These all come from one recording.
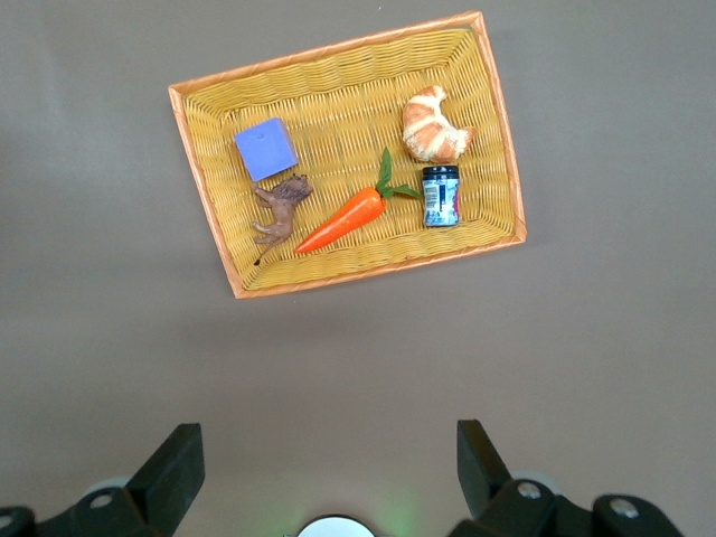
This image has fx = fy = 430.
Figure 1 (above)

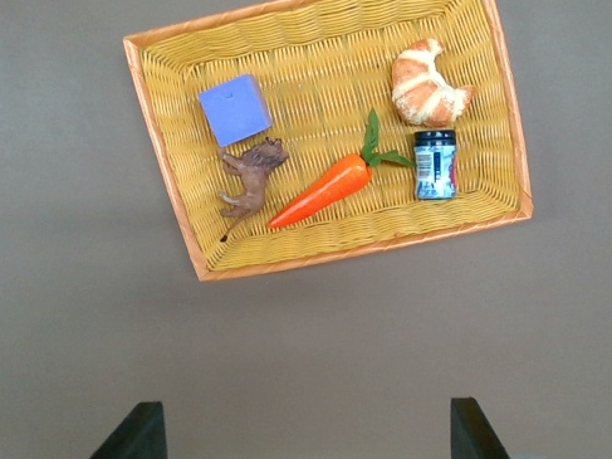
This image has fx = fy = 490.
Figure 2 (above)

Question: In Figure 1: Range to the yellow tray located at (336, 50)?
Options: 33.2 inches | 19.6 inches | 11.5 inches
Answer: 19.6 inches

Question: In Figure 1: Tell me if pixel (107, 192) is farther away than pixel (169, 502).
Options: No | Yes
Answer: Yes

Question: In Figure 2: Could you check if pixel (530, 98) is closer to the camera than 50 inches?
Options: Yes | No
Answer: Yes

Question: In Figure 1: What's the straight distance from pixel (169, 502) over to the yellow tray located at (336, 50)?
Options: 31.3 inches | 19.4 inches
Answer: 19.4 inches

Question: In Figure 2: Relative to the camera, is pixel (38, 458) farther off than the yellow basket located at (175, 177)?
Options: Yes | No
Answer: Yes

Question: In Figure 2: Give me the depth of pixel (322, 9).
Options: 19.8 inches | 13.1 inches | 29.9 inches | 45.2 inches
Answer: 19.8 inches

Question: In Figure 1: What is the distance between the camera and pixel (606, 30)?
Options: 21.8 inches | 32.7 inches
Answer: 21.8 inches

